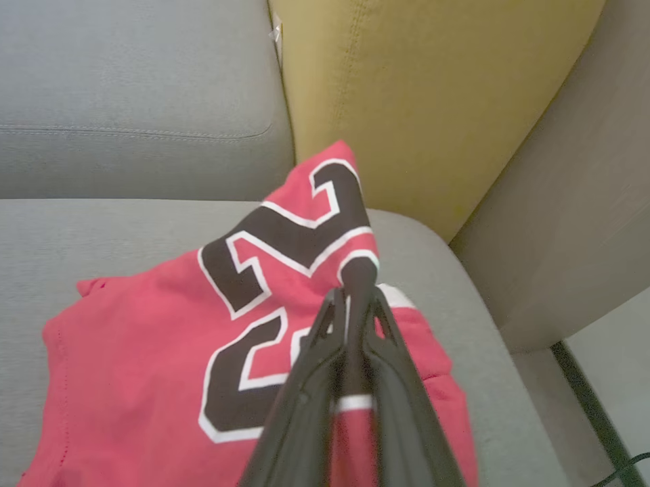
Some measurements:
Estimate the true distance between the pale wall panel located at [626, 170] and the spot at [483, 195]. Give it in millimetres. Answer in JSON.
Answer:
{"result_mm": 185}
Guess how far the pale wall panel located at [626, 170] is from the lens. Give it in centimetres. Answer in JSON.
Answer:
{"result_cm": 34.2}
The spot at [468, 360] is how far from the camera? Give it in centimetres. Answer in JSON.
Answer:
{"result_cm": 24.4}
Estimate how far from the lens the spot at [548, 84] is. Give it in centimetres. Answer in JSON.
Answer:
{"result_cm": 37.4}
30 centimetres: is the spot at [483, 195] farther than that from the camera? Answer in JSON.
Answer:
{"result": true}
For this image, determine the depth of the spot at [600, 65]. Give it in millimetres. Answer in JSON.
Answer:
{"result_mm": 367}
